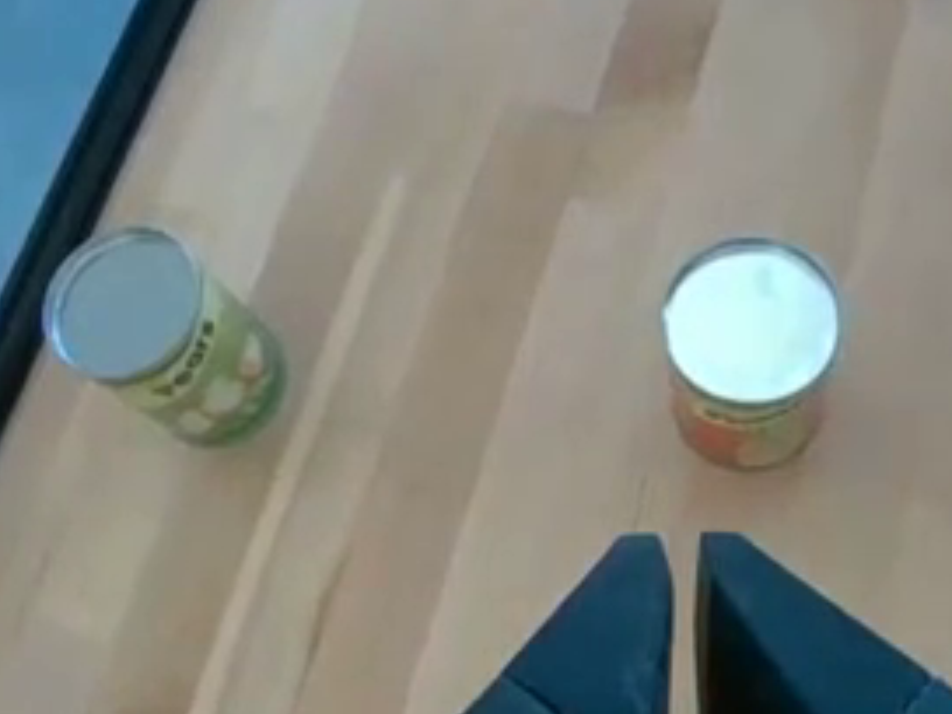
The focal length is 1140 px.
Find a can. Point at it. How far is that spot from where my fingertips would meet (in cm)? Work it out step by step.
Where the fingertips would meet: pixel (671, 587), depth ≈ 11.0 cm
Can: pixel (148, 323), depth ≈ 45.9 cm
Forward = object depth - fingertip depth = 45.9 - 11.0 = 34.9 cm
Right of the fingertips ≈ -18.0 cm
Down from the fingertips ≈ -4.6 cm
Total distance = √(forward² + right² + down²) = √(34.9² + (-18.0)² + (-4.6)²) = 39.5 cm
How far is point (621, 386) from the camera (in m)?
0.52
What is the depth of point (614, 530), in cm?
50.2
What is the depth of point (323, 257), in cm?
56.6
